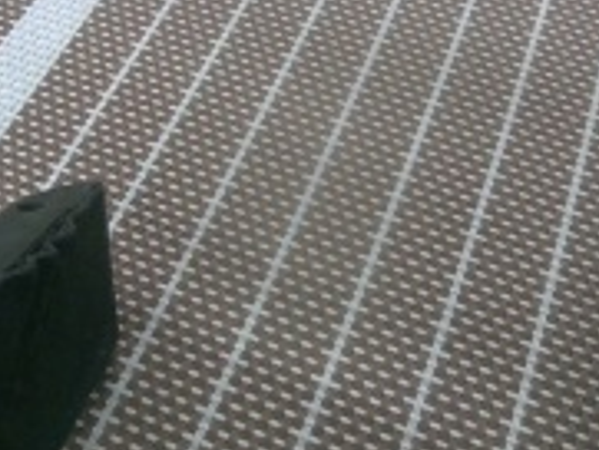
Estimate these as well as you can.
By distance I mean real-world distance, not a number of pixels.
How far is pixel column 31, row 143 located from pixel column 200, row 246?
Roughly 1.3 in.
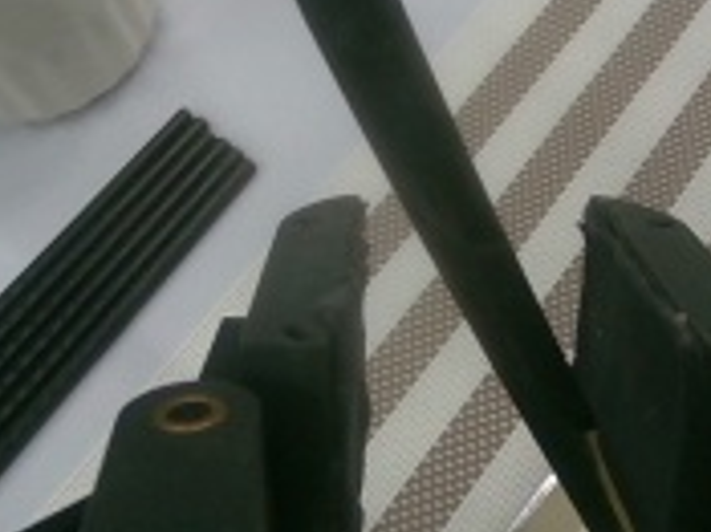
How far is pixel column 306, row 54 located from pixel column 266, row 54?
Roughly 0.4 in.
